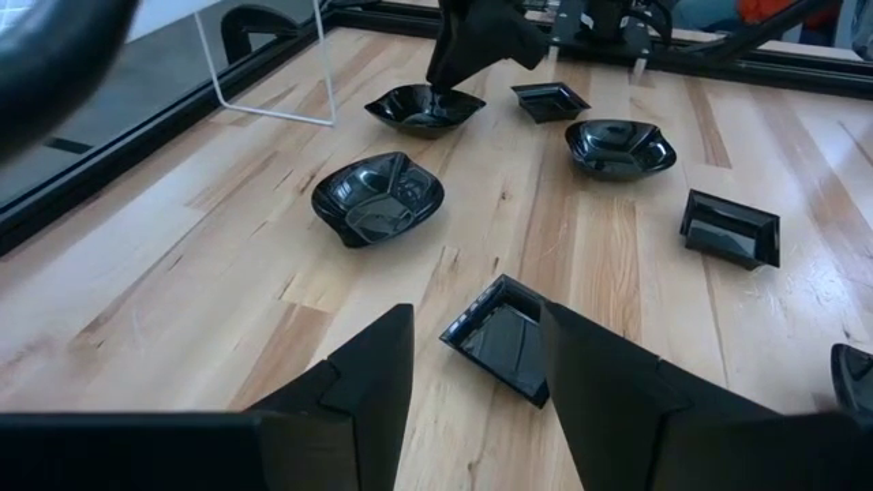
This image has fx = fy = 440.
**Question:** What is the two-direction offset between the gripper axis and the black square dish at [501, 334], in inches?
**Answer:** 0.9 in right, 2.9 in down

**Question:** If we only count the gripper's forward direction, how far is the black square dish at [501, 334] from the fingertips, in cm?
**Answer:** approximately 11.8 cm

